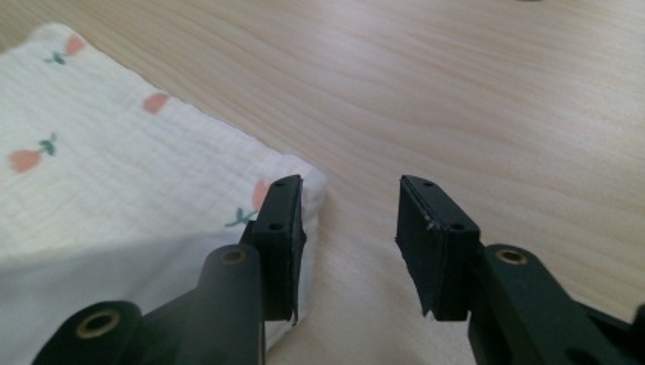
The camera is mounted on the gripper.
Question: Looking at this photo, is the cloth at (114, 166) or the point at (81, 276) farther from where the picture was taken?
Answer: cloth at (114, 166)

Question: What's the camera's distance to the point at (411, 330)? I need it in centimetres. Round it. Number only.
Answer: 12

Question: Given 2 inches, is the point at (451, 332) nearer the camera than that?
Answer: no

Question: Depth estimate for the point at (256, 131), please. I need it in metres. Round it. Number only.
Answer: 0.17

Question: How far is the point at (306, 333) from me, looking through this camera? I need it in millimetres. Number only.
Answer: 121

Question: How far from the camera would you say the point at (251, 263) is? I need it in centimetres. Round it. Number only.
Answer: 7

